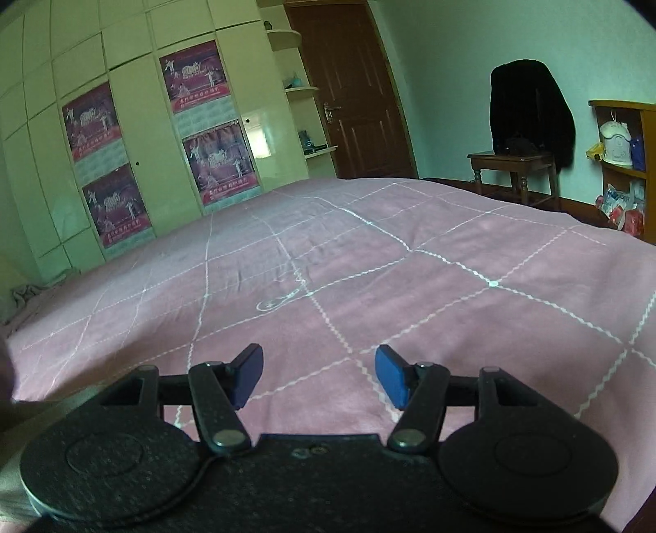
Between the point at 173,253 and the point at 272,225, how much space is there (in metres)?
0.32

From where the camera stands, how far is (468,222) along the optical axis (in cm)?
39.9

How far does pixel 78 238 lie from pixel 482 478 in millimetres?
2289

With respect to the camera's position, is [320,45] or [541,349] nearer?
[541,349]

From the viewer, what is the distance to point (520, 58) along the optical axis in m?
1.28

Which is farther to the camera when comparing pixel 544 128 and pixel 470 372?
pixel 544 128

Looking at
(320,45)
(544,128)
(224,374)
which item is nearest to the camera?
(224,374)

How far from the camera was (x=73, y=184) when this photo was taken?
143.3 cm

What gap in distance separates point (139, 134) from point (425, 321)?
2032 millimetres

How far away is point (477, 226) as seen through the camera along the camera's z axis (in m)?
0.37

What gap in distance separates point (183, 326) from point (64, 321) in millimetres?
522

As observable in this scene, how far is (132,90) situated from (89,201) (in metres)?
0.78

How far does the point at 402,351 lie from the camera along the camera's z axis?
0.702 feet

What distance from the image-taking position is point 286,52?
1983 mm

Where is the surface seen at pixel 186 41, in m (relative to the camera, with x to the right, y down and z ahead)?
(-0.899, -1.563, 1.391)

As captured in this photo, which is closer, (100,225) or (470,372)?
(470,372)

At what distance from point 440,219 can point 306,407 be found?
0.36m

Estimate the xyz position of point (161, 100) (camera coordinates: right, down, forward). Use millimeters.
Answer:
(-1031, -1141, 1493)

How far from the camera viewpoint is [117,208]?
161.9cm

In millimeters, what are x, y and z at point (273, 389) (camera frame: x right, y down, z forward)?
(-37, 83, 214)

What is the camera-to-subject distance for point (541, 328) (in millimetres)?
178

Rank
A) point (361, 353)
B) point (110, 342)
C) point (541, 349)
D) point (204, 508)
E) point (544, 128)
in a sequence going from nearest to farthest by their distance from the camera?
point (204, 508), point (541, 349), point (361, 353), point (110, 342), point (544, 128)

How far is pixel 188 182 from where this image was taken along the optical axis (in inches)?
68.95
